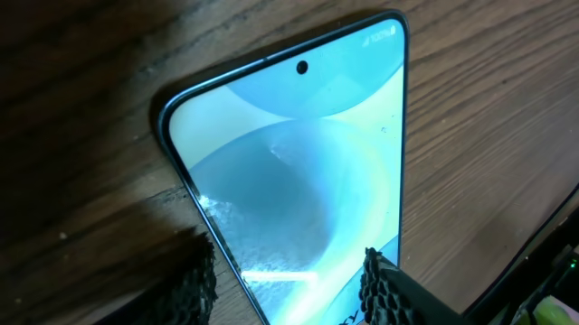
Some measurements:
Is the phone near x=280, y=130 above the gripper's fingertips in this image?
yes
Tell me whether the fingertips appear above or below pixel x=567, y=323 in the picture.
above
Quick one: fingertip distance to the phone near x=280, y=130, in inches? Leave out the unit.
1.8
